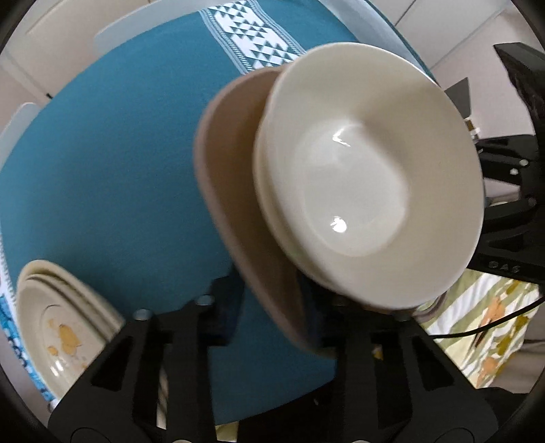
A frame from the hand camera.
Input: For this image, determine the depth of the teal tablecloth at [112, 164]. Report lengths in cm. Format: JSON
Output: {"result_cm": 11.0}
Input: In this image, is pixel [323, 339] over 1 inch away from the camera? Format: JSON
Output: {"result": true}
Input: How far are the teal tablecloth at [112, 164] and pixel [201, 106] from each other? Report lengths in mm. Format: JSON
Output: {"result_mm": 74}
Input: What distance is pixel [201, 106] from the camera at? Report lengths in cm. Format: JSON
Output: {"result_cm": 12.5}
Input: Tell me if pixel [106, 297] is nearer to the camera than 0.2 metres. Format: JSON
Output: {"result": true}
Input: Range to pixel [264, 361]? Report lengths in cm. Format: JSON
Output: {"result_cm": 11.1}
